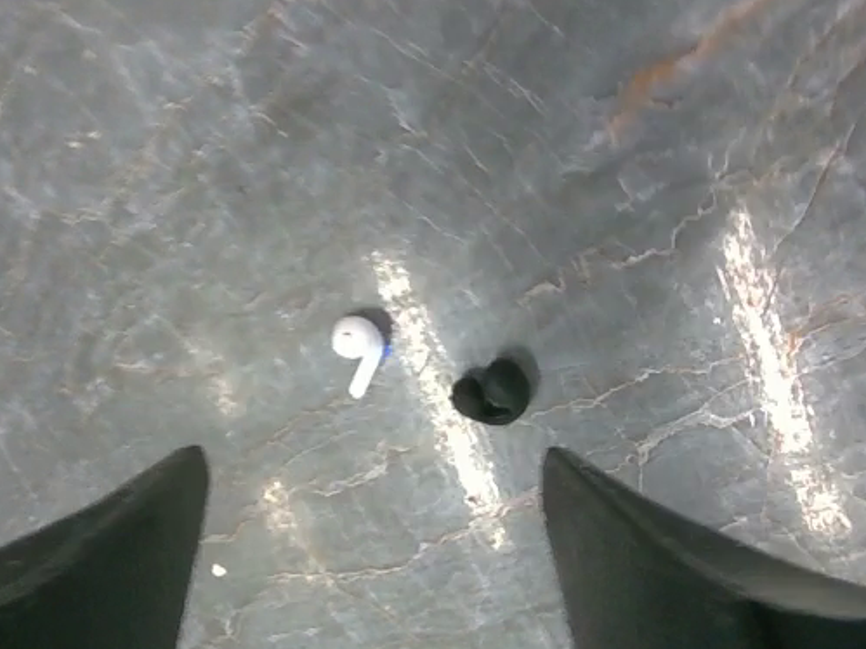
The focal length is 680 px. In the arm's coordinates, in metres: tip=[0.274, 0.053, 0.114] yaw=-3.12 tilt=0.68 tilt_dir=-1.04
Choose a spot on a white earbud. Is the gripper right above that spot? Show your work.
White earbud: pixel (356, 339)
Going straight down, the gripper lands at: (478, 353)
Offset right in the picture ≈ -0.041 m
Offset up in the picture ≈ 0.005 m
Picture right, in the arm's axes = (cos(yaw), sin(yaw)) = (cos(-3.12), sin(-3.12)) = (-1.000, -0.022)
Picture up, in the arm's axes = (-sin(yaw), cos(yaw)) = (0.022, -1.000)
Move = offset right · picture right + offset up · picture up = -0.041 · (-1.000, -0.022) + 0.005 · (0.022, -1.000) = (0.041, -0.004) m
Target = tip + move = (0.274, 0.053) + (0.041, -0.004) = (0.315, 0.049) m
Length of the move = √(0.041² + (-0.004)²) = 0.041 m
Lined up (within 0.02 m)? 0.041 ≥ 0.02, so no
